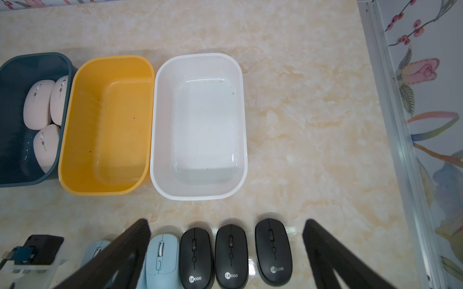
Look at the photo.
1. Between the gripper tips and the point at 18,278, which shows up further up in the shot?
The gripper tips
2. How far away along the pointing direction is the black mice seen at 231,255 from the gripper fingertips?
About 9.9 cm
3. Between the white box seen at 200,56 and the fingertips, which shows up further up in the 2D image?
The white box seen at 200,56
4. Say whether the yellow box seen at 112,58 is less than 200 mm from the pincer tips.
No
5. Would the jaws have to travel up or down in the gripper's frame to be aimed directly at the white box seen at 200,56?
Up
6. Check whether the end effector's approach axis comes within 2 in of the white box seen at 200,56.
No
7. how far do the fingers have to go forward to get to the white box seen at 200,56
About 27.6 cm
